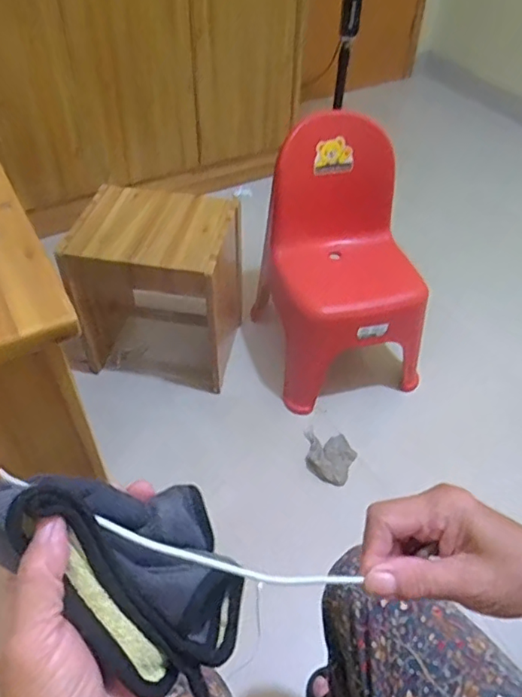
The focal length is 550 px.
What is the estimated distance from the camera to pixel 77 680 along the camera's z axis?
0.815ft

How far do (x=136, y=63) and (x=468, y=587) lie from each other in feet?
5.55

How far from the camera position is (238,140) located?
190.9cm

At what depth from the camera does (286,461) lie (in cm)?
128.5

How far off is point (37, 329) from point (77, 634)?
29.7 cm

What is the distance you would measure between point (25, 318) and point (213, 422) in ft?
2.92

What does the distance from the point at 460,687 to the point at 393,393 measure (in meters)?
0.97

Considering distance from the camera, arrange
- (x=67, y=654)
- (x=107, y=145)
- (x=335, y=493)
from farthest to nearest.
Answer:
(x=107, y=145)
(x=335, y=493)
(x=67, y=654)

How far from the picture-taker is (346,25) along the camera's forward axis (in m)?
1.86

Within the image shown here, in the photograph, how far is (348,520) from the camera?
3.943ft

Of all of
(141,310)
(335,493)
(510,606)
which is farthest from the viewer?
(141,310)

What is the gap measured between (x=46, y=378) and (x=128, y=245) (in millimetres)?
672

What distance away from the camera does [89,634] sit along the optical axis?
258mm

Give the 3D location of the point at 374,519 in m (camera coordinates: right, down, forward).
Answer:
(0.067, 0.101, 0.323)

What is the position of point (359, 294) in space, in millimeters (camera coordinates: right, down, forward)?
(256, -140, 1427)

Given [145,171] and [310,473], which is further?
[145,171]

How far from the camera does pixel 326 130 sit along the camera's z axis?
1.22 metres

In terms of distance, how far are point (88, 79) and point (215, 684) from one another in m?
1.60

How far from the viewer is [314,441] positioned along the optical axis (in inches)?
50.94

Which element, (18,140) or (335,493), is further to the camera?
(18,140)

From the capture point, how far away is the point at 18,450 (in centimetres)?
61.9

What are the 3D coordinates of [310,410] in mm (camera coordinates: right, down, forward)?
(124, 156, 1379)

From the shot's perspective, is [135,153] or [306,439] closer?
[306,439]
